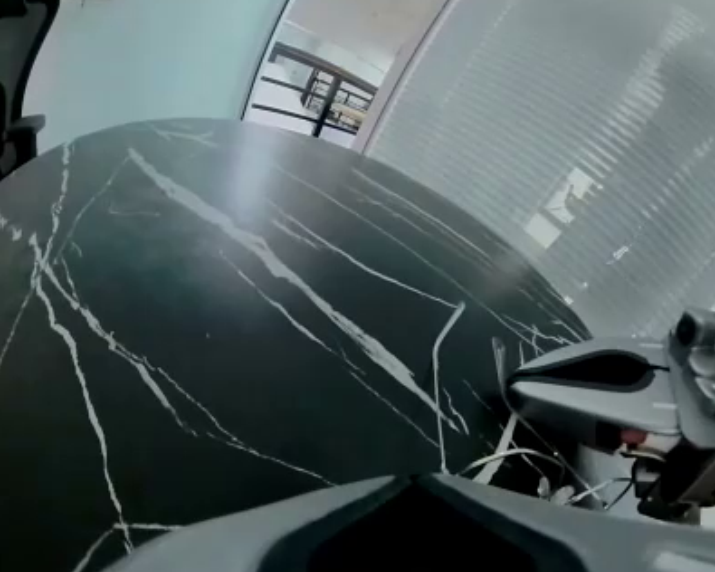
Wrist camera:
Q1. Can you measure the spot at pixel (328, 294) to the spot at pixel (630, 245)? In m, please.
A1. 0.616 meters

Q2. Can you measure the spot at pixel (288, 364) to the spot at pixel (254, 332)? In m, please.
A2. 0.024 meters

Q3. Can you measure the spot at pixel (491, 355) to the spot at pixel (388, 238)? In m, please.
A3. 0.152 meters

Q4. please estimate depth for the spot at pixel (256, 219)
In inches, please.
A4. It's 8.2 inches away.

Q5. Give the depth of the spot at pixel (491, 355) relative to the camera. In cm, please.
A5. Its depth is about 19.1 centimeters.

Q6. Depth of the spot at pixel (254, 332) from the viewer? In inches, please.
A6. It's roughly 5.1 inches from the lens.

